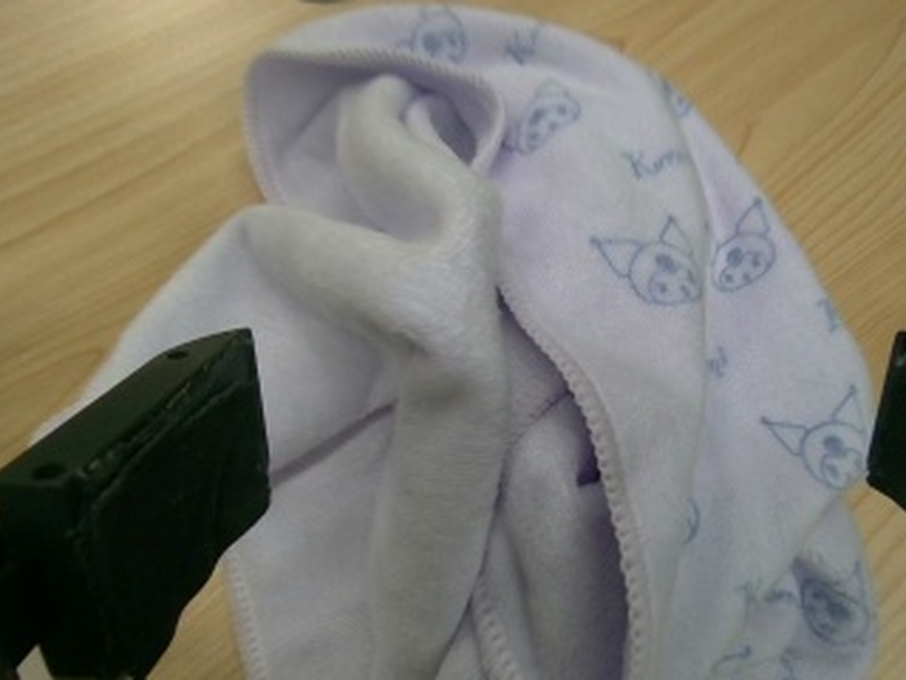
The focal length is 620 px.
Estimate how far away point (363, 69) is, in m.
0.193
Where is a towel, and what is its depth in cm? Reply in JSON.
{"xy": [564, 372], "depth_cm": 12.7}
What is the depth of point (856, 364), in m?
0.166
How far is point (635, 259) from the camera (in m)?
0.148
